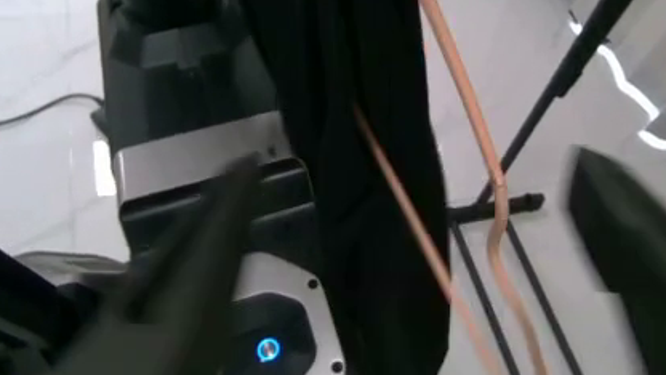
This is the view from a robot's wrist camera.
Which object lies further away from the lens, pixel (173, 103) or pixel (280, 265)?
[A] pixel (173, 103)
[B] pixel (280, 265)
[A] pixel (173, 103)
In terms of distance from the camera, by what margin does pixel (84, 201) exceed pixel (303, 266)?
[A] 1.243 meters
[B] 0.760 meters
[B] 0.760 meters
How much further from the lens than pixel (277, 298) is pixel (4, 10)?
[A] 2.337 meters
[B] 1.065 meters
[B] 1.065 meters
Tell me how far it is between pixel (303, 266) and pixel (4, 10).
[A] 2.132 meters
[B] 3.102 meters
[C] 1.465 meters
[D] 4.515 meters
[C] 1.465 meters
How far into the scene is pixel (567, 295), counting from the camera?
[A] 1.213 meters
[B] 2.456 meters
[A] 1.213 meters
